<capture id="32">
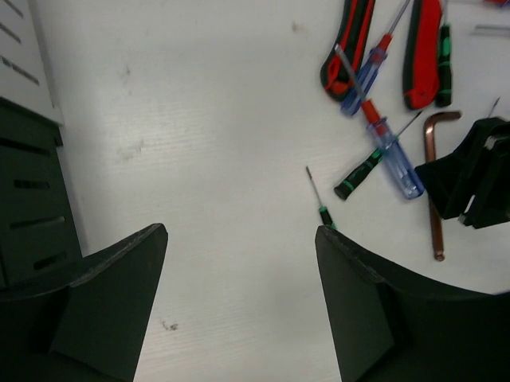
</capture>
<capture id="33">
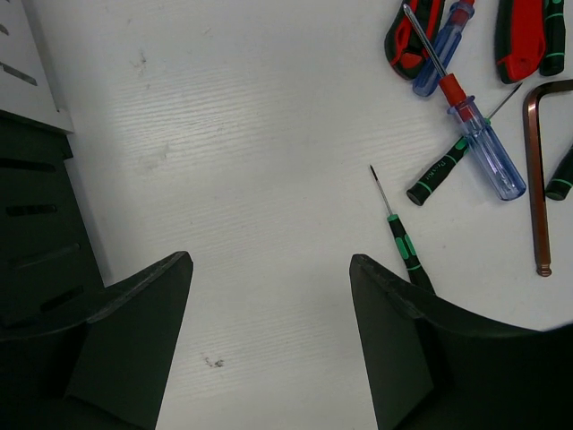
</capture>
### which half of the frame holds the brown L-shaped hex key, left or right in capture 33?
right

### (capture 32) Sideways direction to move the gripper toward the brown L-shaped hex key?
right

